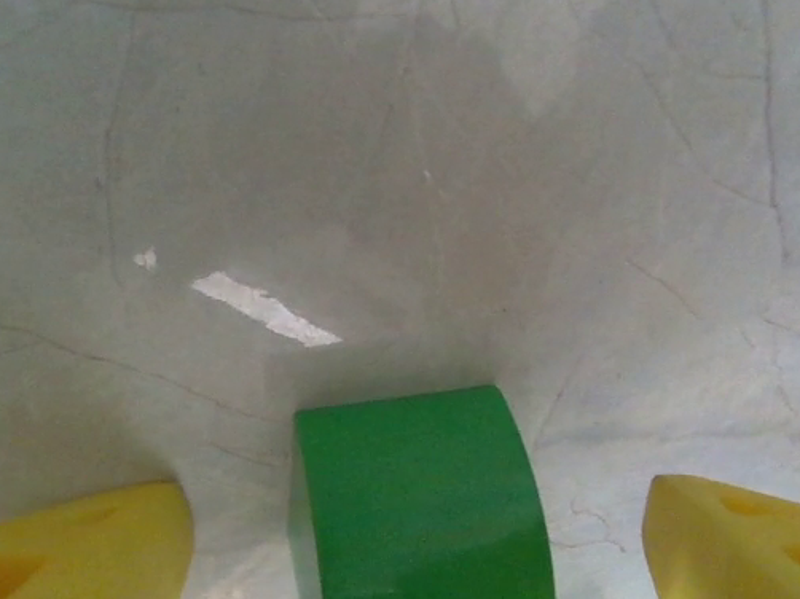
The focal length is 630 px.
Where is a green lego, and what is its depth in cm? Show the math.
Location: (419, 526)
Edges: (314, 545), (543, 514)
Span in the image = sqrt((543 - 314)^2 + (545 - 514)^2) = 231 px
True span ≈ 3.1 cm
Depth = focal length * true span / span in the image = 630 * 3.1 / 231 = 8.5 cm
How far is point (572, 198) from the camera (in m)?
0.080
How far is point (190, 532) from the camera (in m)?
0.093
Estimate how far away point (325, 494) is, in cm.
8.0
